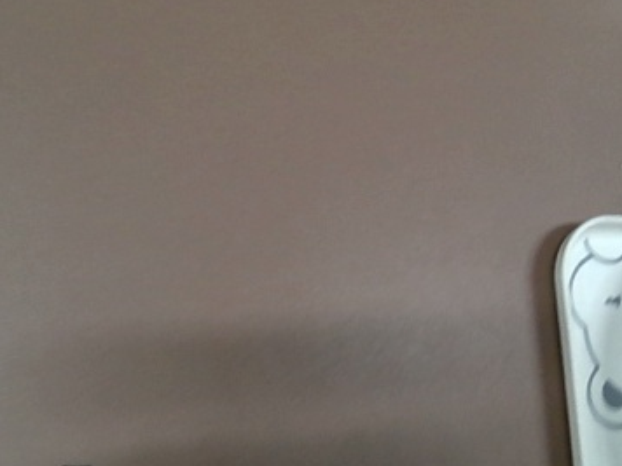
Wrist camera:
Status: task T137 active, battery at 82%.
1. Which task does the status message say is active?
Task T137
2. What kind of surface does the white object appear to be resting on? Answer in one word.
Table
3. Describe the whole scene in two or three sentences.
A plain brownish surface fills most of the view, with a soft, darker shadow band across the lower part. At the right edge, a white object with rounded corners is partly in view, with a grey cartoon animal outline drawn on it. The rest of the surface is almost entirely empty.
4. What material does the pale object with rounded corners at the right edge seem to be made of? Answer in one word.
Plastic
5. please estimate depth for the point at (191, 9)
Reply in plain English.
The point at (191, 9) appears at a camera distance of 12.7 inches.
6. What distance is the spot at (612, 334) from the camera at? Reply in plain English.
In this image, the depth of the spot at (612, 334) is roughly 14.2 inches.
